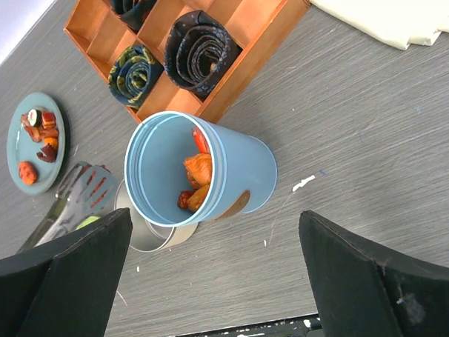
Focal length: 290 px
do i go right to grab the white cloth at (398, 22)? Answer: yep
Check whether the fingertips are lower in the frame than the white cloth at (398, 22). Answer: yep
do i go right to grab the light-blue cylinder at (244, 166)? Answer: yep
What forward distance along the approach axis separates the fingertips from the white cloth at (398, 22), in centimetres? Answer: ~22.5 cm
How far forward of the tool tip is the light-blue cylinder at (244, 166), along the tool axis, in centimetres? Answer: ~11.2 cm
